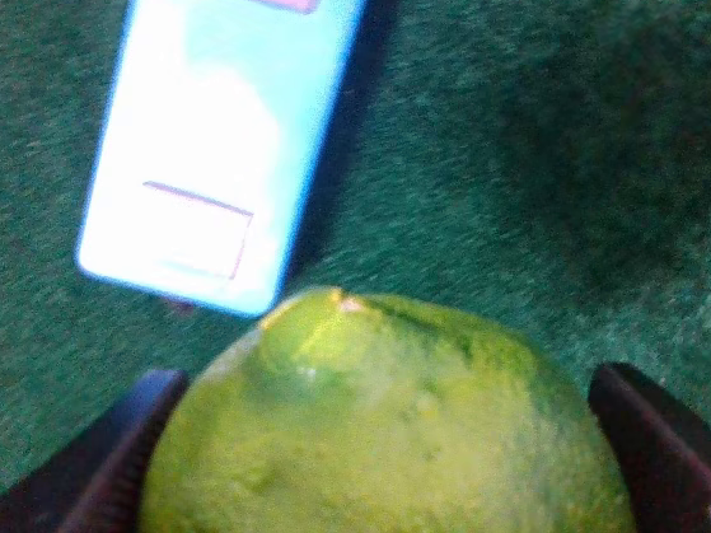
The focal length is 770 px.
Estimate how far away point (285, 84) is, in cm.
19.5
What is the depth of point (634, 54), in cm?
21.4
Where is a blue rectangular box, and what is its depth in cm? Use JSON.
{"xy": [223, 113], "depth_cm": 19.7}
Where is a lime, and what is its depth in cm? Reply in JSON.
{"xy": [383, 405], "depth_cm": 8.3}
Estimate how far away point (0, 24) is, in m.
0.226
